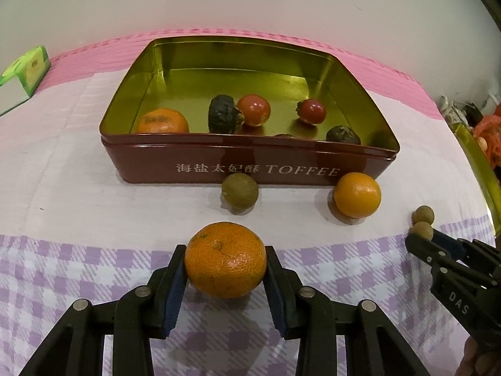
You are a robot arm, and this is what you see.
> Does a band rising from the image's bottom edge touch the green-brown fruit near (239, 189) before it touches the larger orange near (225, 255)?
no
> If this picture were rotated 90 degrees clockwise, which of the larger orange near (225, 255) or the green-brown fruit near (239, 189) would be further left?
the larger orange
